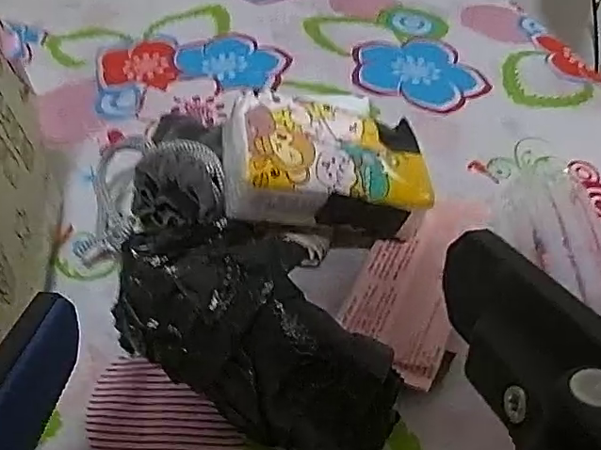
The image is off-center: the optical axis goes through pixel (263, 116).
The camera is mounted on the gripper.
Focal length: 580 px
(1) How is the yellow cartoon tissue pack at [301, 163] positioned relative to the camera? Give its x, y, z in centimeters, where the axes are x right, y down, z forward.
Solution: 0.9, 0.6, 19.2
